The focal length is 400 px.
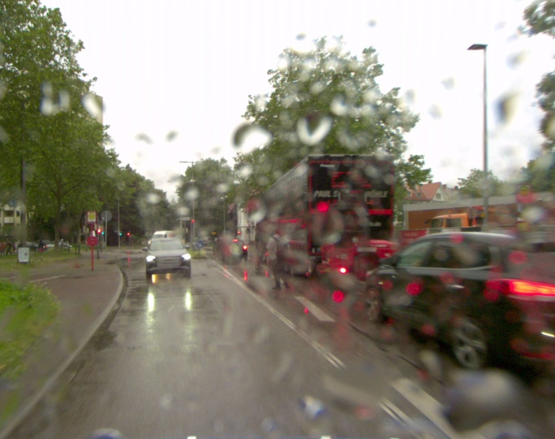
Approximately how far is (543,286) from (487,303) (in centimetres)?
49

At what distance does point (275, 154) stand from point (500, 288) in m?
28.3

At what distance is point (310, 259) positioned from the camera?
12.5 m

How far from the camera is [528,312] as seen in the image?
4371mm

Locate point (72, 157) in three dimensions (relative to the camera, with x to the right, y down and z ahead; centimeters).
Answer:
(-1903, -582, 3368)

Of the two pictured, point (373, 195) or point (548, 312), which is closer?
point (548, 312)

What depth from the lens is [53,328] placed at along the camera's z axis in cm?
649

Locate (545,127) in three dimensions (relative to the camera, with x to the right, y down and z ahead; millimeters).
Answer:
(7821, -2762, 14413)

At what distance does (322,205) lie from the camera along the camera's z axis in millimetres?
12643

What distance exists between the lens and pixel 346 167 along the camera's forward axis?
42.0 feet

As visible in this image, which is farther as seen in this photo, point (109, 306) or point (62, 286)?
point (62, 286)

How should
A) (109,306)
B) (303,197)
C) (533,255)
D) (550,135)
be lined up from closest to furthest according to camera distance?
(533,255), (109,306), (303,197), (550,135)

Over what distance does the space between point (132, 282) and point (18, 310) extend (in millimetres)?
7408

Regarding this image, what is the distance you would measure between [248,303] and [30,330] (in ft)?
17.8

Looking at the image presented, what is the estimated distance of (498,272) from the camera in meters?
4.73

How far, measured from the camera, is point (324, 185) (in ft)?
41.3

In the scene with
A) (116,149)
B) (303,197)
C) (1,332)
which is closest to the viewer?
(1,332)

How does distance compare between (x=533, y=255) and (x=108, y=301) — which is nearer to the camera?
(x=533, y=255)

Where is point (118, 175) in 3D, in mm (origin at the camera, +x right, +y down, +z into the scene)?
(-15567, -4298, 36033)

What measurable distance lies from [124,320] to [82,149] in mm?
29788

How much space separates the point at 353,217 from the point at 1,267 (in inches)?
715

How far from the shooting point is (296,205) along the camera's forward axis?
41.4 feet

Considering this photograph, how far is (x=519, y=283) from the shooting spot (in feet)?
14.7
